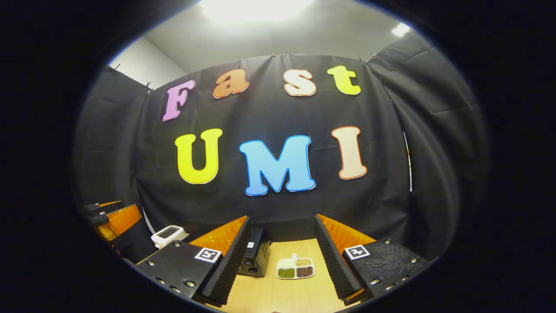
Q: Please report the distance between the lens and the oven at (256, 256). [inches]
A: Roughly 14.0 inches from the viewpoint.
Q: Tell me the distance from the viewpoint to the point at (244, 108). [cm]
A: Roughly 64.0 centimetres.
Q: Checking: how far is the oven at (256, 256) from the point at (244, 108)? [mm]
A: My estimate is 732 millimetres.
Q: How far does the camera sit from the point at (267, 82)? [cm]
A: About 64.9 centimetres from the camera.
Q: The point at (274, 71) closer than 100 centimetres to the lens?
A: Yes.
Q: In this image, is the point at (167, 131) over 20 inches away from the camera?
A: Yes.
